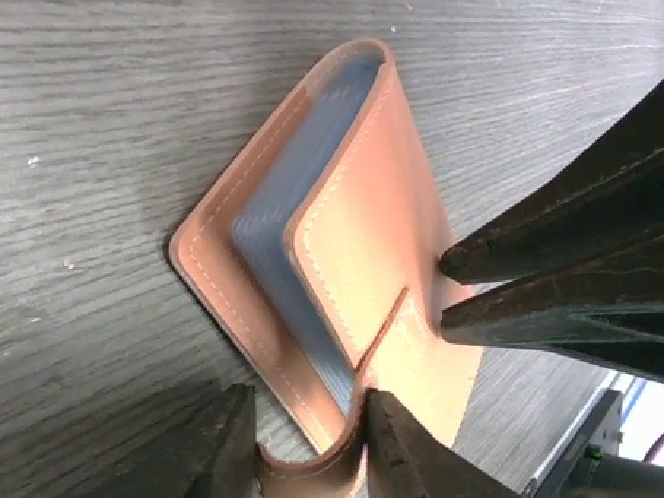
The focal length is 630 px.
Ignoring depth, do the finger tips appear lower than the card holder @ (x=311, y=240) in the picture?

yes

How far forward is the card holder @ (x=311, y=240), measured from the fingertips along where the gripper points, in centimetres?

1.0 centimetres

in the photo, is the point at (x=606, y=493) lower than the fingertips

yes

